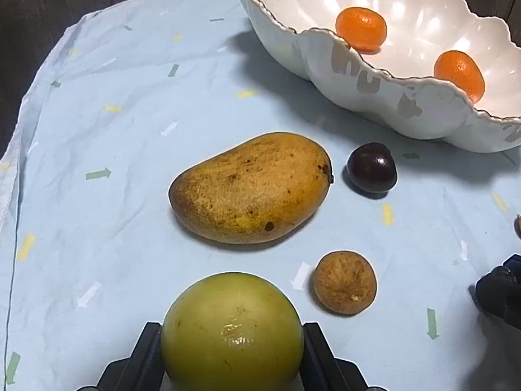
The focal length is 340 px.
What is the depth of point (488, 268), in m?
0.151
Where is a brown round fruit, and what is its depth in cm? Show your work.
Position in the image: (345, 282)
Opposite edges: (343, 250), (343, 316)
Size in pixels = 316 − 250 = 66 px
Actual size ≈ 2.7 cm
Distance = focal length × actual size / size in pixels = 340 × 2.7 / 66 = 13.9 cm
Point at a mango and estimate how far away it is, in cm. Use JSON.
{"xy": [252, 186], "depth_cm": 13.9}
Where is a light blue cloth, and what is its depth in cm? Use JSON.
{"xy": [123, 143], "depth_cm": 19.3}
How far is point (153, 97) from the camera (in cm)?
21.7
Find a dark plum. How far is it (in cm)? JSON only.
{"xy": [371, 168], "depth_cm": 16.6}
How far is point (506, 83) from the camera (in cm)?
21.7
